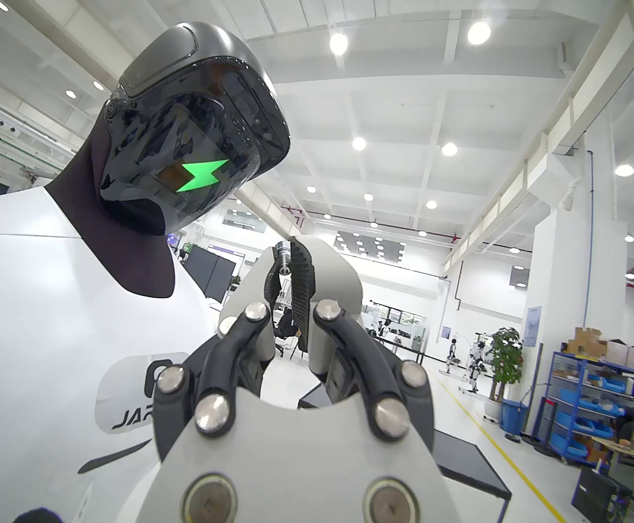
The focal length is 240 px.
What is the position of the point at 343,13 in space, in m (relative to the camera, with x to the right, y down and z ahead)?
(0.473, -2.847, 2.644)

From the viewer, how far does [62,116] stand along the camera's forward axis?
4.325 meters

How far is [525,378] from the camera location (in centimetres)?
335.0

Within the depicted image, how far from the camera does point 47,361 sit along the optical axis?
0.153 metres

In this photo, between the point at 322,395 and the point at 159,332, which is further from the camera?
the point at 322,395

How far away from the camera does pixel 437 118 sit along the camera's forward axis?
136.09 inches

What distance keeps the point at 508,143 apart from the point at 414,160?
4.738 ft

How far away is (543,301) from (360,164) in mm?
3937

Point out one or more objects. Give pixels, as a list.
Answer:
- small threaded bolt [283, 259]

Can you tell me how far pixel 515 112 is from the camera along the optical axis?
9.811 ft

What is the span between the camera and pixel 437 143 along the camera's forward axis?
3.896m

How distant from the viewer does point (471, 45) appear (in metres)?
2.523

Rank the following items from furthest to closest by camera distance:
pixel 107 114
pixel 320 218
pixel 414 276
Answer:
pixel 320 218, pixel 414 276, pixel 107 114

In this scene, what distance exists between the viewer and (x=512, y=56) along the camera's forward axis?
2.429 m

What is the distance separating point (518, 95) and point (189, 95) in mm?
4311

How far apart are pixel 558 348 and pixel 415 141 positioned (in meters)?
3.890

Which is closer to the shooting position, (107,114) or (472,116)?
(107,114)

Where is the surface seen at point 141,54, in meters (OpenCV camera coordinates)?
(-0.166, -0.204, 0.231)
